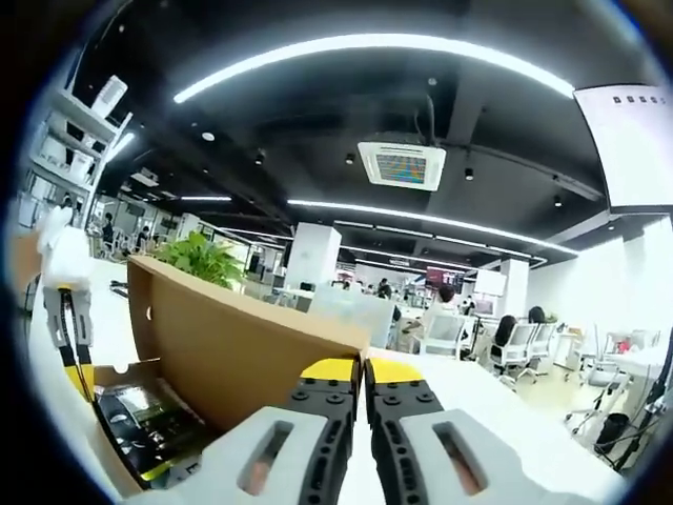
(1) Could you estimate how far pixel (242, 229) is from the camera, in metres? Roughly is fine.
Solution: 4.9 meters.
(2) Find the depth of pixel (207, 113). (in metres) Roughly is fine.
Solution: 1.9 meters.
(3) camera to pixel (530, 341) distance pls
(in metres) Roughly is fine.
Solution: 2.1 meters.
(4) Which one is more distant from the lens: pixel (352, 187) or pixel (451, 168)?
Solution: Pixel (352, 187).
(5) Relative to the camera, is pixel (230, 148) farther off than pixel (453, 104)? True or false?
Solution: True.
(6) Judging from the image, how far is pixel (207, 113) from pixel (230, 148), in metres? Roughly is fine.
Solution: 0.8 meters.
